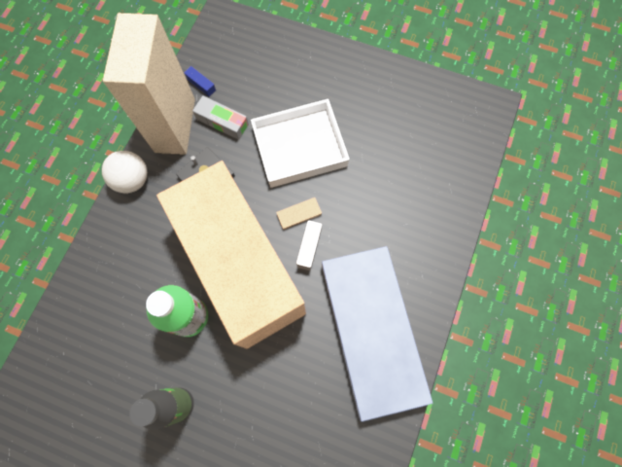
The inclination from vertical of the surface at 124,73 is 90 deg.
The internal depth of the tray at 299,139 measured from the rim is 1 inch.
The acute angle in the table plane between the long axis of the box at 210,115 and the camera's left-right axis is 28 deg.
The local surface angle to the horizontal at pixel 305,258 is 0 deg.
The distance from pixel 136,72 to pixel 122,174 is 7 inches.
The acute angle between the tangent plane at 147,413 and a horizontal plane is 0 deg.
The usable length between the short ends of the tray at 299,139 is 5 inches.
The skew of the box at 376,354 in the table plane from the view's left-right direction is 77 deg.
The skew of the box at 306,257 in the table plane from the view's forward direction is 17 deg.
